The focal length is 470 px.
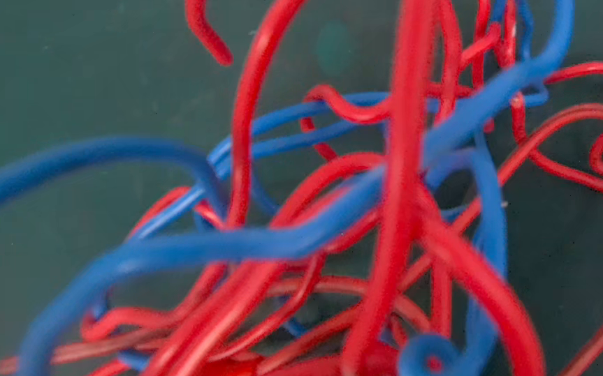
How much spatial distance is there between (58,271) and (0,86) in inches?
2.29

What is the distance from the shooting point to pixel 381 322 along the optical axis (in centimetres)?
6.8

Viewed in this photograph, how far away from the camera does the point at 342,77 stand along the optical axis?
138 millimetres

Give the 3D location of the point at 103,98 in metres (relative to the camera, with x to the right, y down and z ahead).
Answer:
(-0.056, -0.027, 0.167)

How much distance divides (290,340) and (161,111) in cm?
7.5

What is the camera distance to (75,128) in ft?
0.56

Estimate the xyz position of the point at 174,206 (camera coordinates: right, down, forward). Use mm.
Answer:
(-32, 4, 148)

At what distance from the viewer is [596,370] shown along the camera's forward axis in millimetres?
108

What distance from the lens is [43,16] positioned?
17.7 centimetres

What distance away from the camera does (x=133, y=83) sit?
0.16m

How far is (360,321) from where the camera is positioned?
2.76 inches

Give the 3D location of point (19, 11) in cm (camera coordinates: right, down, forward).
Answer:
(-8.4, -5.4, 18.1)

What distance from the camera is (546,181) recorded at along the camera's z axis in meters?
0.11

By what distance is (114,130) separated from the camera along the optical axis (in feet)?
0.54

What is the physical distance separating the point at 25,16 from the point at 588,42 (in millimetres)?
174

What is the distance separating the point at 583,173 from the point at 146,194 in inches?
4.94
